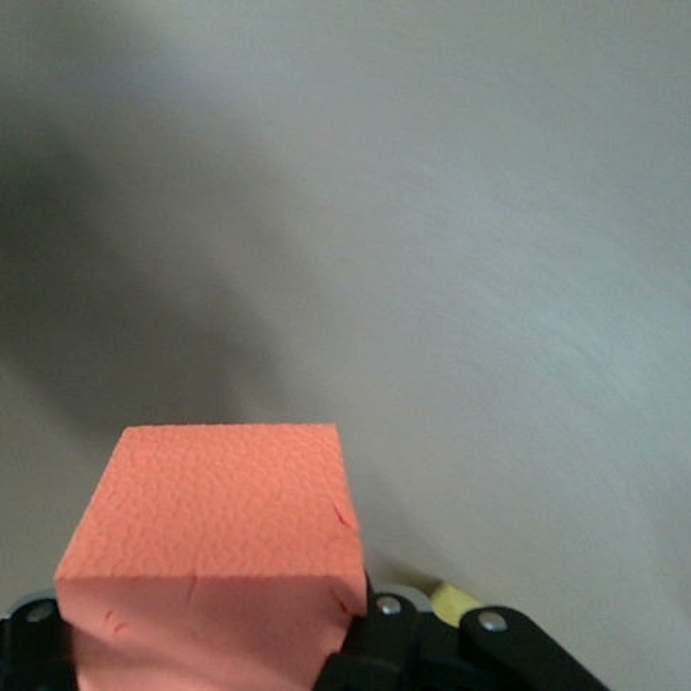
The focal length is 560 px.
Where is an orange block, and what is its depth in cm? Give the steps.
Pixel: (212, 567)
Endpoints: (64, 557), (362, 557)
Apparent size = 362 − 64 = 298 px
Actual size ≈ 5.6 cm
Distance from the camera = focal length × actual size / apparent size = 560 × 5.6 / 298 = 10.5 cm
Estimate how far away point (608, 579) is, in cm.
23.7
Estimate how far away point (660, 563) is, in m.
0.233
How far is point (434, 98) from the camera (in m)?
0.203
